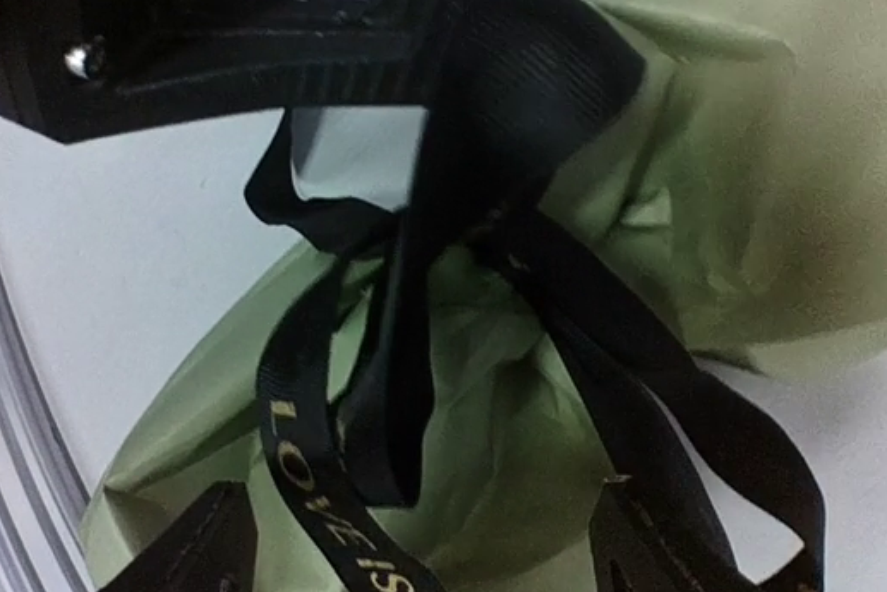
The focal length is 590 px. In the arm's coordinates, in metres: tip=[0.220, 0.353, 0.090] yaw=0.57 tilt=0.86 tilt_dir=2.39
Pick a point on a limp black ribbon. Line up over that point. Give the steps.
Limp black ribbon: pixel (297, 464)
Going straight down, the gripper lands at: (485, 485)
Error right in the image ≈ -0.026 m
Error up in the image ≈ 0.007 m
Image right, in the arm's axes = (cos(yaw), sin(yaw)) = (cos(0.57), sin(0.57)) = (0.842, 0.540)
Image up, in the arm's axes = (-sin(yaw), cos(yaw)) = (-0.540, 0.842)
Move = error right × image right + error up × image up = -0.026 × (0.842, 0.540) + 0.007 × (-0.540, 0.842) = (-0.026, -0.008) m
Target = tip + move = (0.220, 0.353) + (-0.026, -0.008) = (0.194, 0.345) m
Distance to move = √((-0.026)² + (-0.008)²) = 0.027 m
Already lined up (within 0.02 m)? 0.027 ≥ 0.02, so no
